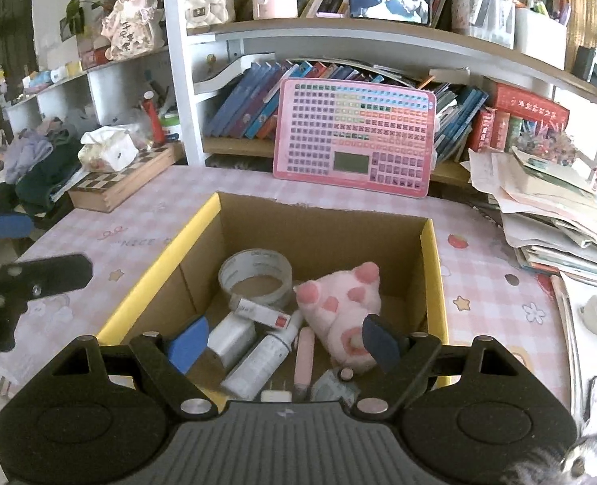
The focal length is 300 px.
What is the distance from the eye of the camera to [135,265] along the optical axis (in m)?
0.405

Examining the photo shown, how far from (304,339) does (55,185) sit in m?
0.681

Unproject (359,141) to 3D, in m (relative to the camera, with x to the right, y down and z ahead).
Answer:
(0.121, -0.198, 0.555)

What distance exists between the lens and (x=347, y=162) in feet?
1.870

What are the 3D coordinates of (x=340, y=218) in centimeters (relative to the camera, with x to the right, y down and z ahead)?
(4.3, -2.5, 30.9)

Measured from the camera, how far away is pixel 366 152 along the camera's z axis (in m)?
0.557

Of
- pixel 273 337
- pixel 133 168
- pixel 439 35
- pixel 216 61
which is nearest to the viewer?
pixel 273 337

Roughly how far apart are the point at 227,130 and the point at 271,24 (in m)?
0.303

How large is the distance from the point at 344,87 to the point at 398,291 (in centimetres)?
41.3

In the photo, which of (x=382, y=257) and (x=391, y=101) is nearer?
(x=382, y=257)

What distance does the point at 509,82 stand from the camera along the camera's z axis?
55.2cm

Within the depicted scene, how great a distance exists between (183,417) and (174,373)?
0.020 metres

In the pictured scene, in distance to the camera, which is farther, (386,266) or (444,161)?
(444,161)

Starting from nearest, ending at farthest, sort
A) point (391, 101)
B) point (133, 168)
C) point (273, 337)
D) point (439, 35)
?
point (273, 337)
point (439, 35)
point (391, 101)
point (133, 168)

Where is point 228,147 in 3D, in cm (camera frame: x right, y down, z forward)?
(-16.5, -22.5, 67.2)

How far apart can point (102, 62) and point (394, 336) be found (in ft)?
3.185

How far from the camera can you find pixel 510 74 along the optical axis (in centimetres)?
53.8

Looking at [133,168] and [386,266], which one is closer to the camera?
[386,266]

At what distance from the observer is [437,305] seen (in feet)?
0.670

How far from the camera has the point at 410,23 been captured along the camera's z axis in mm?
402

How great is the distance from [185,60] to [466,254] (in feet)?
2.170

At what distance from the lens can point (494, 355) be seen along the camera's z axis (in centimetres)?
7.4

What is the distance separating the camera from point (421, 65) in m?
0.595
